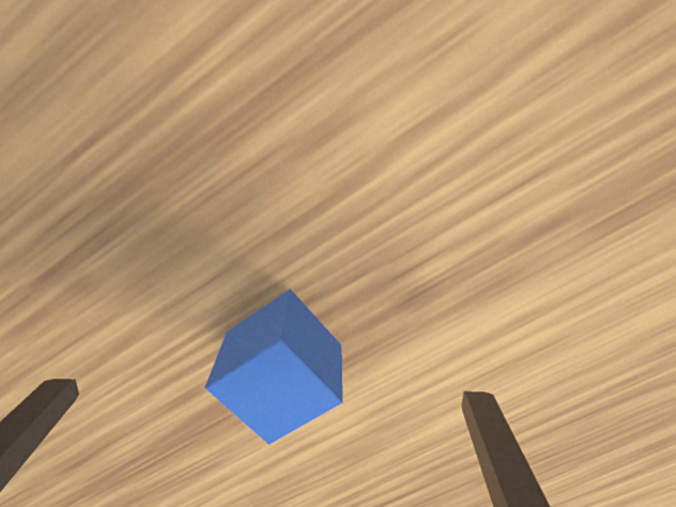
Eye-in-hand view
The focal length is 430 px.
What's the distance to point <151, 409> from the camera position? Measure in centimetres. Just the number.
17.4
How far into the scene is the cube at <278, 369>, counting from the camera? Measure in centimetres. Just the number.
12.8
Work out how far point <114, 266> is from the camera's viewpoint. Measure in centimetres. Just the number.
14.7
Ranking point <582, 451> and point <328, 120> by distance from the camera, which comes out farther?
point <582, 451>
